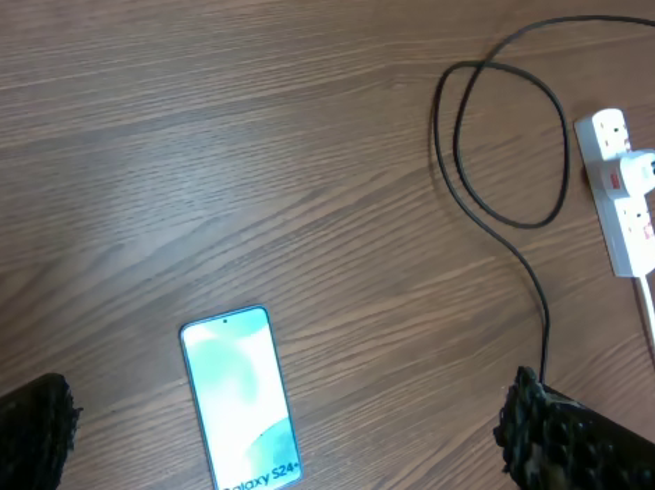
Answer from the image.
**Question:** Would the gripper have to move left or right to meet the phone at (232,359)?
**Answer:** left

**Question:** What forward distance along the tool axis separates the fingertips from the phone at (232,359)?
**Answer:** 22.4cm

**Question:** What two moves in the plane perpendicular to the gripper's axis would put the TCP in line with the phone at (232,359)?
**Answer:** 5.4cm left; 18.4cm down

